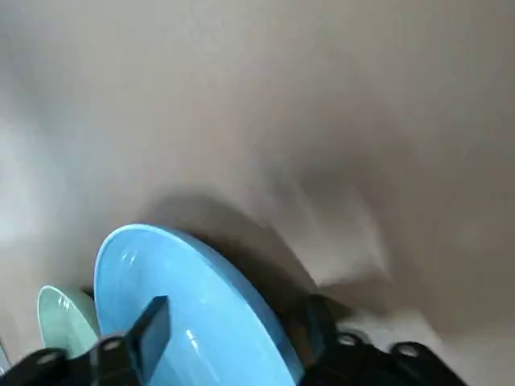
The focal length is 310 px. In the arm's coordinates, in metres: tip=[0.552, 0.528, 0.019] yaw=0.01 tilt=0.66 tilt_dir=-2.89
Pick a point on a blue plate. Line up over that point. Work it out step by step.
Blue plate: pixel (229, 341)
Going straight down, the gripper lands at: (262, 288)
Gap right in the image ≈ -0.018 m
Gap up in the image ≈ -0.038 m
Image right, in the arm's axes = (cos(yaw), sin(yaw)) = (cos(0.01), sin(0.01)) = (1.000, 0.010)
Image up, in the arm's axes = (-sin(yaw), cos(yaw)) = (-0.010, 1.000)
Move = gap right · image right + gap up · image up = -0.018 · (1.000, 0.010) + (-0.038) · (-0.010, 1.000) = (-0.018, -0.038) m
New position = tip + move = (0.552, 0.528) + (-0.018, -0.038) = (0.534, 0.490) m
Distance to move = √((-0.018)² + (-0.038)²) = 0.042 m
Already lined up (within 0.02 m)? 0.042 ≥ 0.02, so no
